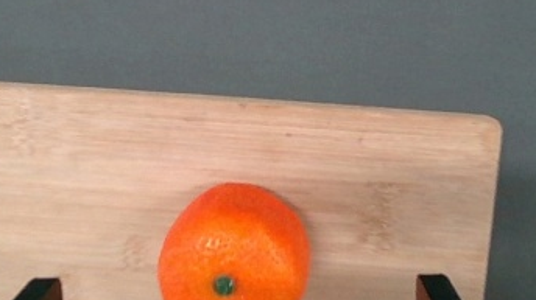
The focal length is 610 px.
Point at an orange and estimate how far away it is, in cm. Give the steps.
Position in the image: (234, 263)
Endpoints: (163, 240), (305, 287)
Span in pixels = √((305 − 163)² + (287 − 240)²) = 150 px
Real span ≈ 6.6 cm
Depth = focal length × real span ÷ span in pixels = 610 × 6.6 ÷ 150 = 26.8 cm
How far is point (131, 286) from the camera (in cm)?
31.4
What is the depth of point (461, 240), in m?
0.30
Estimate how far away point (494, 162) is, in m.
0.30
